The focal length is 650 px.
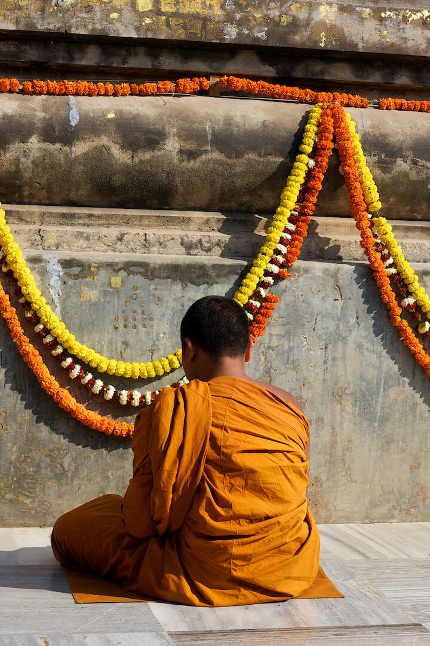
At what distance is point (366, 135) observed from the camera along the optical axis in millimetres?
4504

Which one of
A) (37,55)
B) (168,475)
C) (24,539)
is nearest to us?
(168,475)

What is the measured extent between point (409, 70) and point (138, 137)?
2.48 metres

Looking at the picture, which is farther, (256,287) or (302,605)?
(256,287)

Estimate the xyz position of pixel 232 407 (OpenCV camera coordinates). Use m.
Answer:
(0.07, 0.37, 2.79)

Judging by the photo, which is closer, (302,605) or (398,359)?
(302,605)

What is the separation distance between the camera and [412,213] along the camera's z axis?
473cm

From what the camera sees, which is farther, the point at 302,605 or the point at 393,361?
the point at 393,361

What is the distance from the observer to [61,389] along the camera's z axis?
388 cm

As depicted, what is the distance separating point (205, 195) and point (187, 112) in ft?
1.87

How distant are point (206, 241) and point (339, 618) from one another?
2435 mm

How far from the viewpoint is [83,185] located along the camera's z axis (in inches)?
166

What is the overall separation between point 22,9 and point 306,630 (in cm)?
442

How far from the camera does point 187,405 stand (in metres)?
2.73

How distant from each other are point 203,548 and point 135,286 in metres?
1.78

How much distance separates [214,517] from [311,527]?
23.0 inches

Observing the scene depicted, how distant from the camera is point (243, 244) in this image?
436 cm

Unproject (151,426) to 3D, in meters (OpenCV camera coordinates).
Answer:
(-0.27, 0.44, 2.79)

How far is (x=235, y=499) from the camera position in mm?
2729

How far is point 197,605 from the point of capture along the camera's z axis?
109 inches

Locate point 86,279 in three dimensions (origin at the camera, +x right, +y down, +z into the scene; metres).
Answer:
(-0.79, -0.27, 3.96)

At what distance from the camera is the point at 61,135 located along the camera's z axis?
4.16 m

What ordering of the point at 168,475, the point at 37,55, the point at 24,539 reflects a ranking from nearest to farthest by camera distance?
the point at 168,475, the point at 24,539, the point at 37,55
